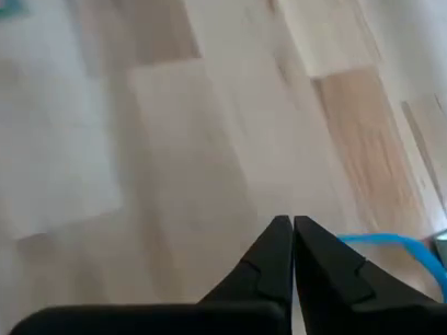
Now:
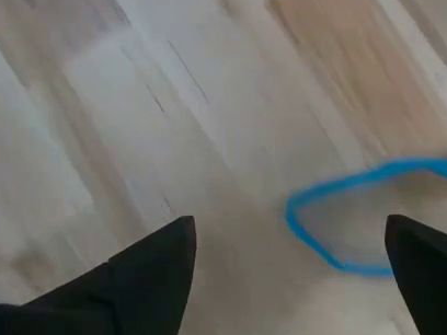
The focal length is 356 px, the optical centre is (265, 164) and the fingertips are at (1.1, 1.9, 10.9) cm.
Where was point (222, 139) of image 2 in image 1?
[254, 181]
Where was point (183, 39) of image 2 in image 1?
[242, 87]
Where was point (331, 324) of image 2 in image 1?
out of view
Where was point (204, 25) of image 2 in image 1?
[261, 82]
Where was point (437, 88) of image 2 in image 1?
[421, 190]
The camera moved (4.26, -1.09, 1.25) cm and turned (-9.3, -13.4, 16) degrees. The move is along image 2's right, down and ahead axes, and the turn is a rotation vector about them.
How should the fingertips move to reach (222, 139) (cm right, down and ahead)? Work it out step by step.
Same point in image 1: (254, 181)
Lens distortion: small
Without the rotation = (254, 181) rotated by (9.3, 13.4, -16) degrees = (335, 114)
Parallax in x = 335 - 222 = 113 px
Pixels from centre = 335 - 265 = 70 px
Depth = (focal length · move right - pixels from centre · move ahead) / parallax = (356 · 4.26 - 70 · 1.25) / 113 = (1516.56 - 87.5) / 113 = 1429.06 / 113 = 12.6 cm
Right of the camera = (x - centre x) · depth / focal length = (222 - 265) · 12.6 / 356 = -1.5 cm
Down from the camera = (y - centre y) · depth / focal length = (139 - 164) · 12.6 / 356 = -0.9 cm
Offset = (right, down, depth) - fingertips = (-1.5, -0.9, 12.6) - (1.1, 1.9, 10.9) = (-2.6, -2.8, 1.7) cm
Would the fingertips close on that exact spot? no
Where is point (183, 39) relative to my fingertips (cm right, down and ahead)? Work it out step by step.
Same point in image 1: (242, 87)
Lens distortion: small
Without the rotation = (242, 87) rotated by (9.3, 13.4, -16) degrees = (296, 22)
Parallax in x = 296 - 183 = 113 px
Pixels from centre = 296 - 265 = 31 px
Depth = (focal length · move right - pixels from centre · move ahead) / parallax = (356 · 4.26 - 31 · 1.25) / 113 = (1516.56 - 38.75) / 113 = 1477.81 / 113 = 13.1 cm
Right of the camera = (x - centre x) · depth / focal length = (183 - 265) · 13.1 / 356 = -3.0 cm
Down from the camera = (y - centre y) · depth / focal length = (39 - 164) · 13.1 / 356 = -4.6 cm
Offset = (right, down, depth) - fingertips = (-3.0, -4.6, 13.1) - (1.1, 1.9, 10.9) = (-4.1, -6.5, 2.2) cm
Would the fingertips close on that exact spot? no
